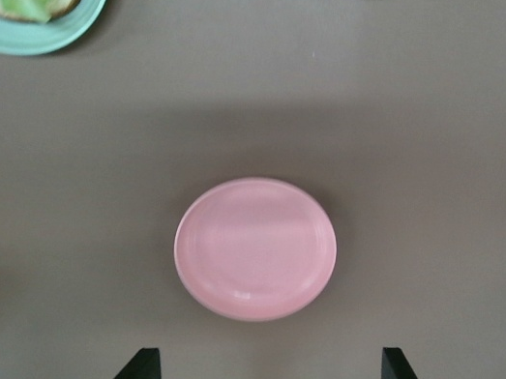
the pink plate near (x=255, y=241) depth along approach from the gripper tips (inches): 12.4
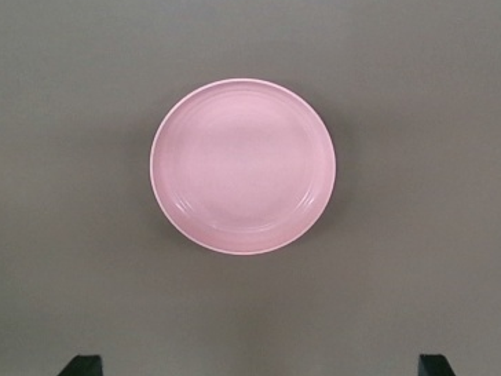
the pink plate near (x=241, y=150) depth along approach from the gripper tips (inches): 16.9
